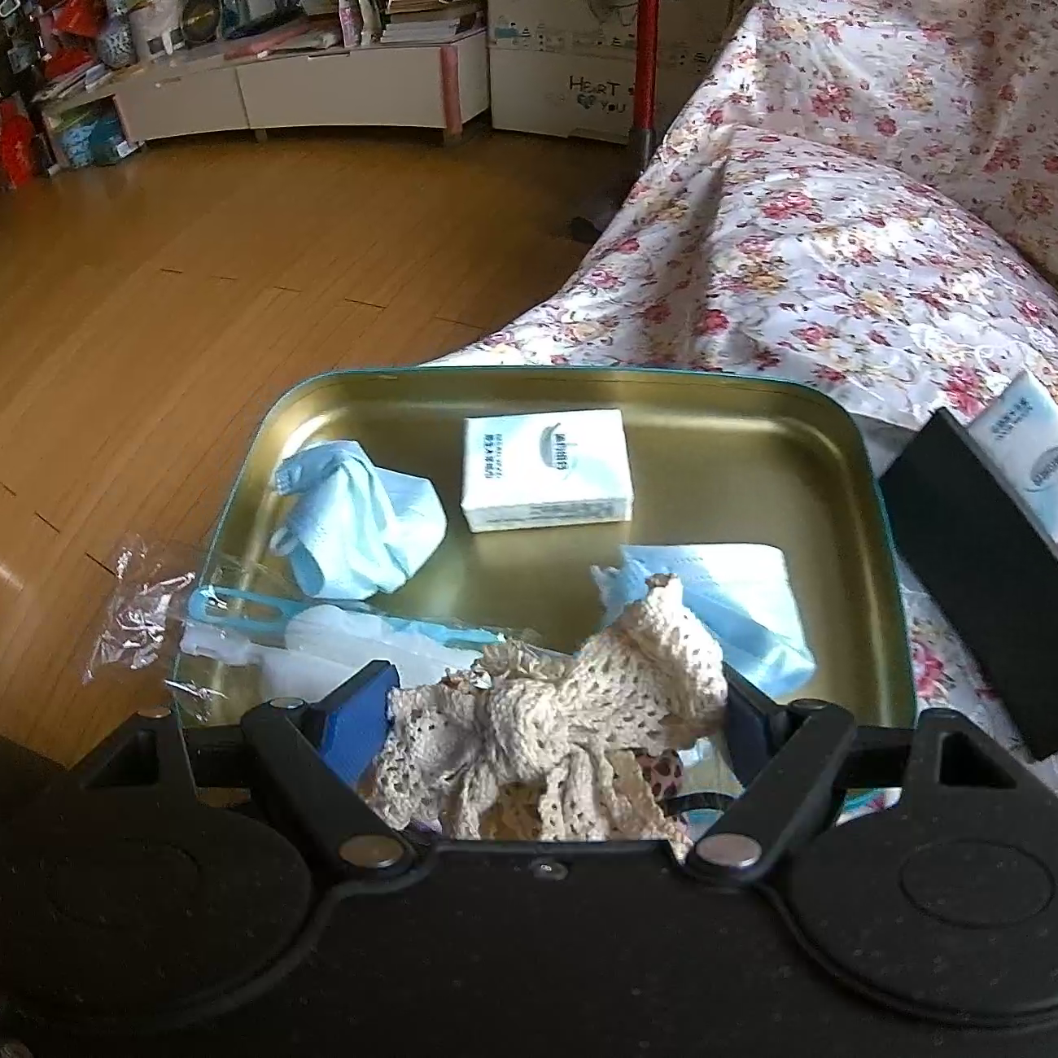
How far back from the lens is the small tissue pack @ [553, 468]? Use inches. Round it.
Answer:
Estimated at 11 in.
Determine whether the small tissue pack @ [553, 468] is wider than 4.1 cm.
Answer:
yes
